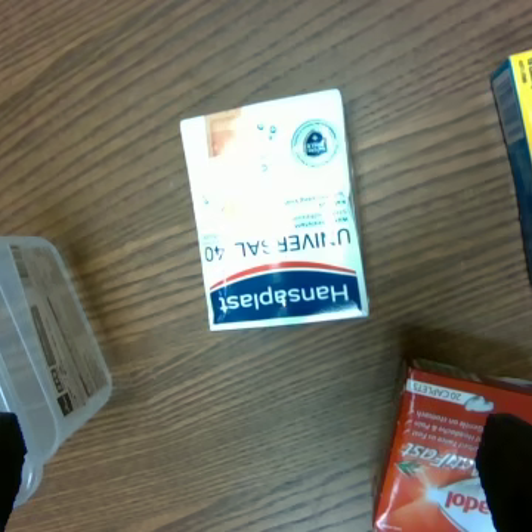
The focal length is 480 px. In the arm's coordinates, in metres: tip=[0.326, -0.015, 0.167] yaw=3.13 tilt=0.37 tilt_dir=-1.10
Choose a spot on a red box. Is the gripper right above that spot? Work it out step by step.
Red box: pixel (430, 501)
Going straight down, the gripper lands at: (297, 307)
Offset right in the picture ≈ 0.066 m
Offset up in the picture ≈ -0.095 m
Picture right, in the arm's axes = (cos(yaw), sin(yaw)) = (cos(3.13), sin(3.13)) = (-1.000, 0.012)
Picture up, in the arm's axes = (-sin(yaw), cos(yaw)) = (-0.012, -1.000)
Move = offset right × picture right + offset up × picture up = 0.066 × (-1.000, 0.012) + (-0.095) × (-0.012, -1.000) = (-0.065, 0.096) m
New position = tip + move = (0.326, -0.015) + (-0.065, 0.096) = (0.261, 0.081) m
Distance to move = √((-0.065)² + 0.096²) = 0.116 m
Lined up (within 0.02 m)? 0.116 ≥ 0.02, so no
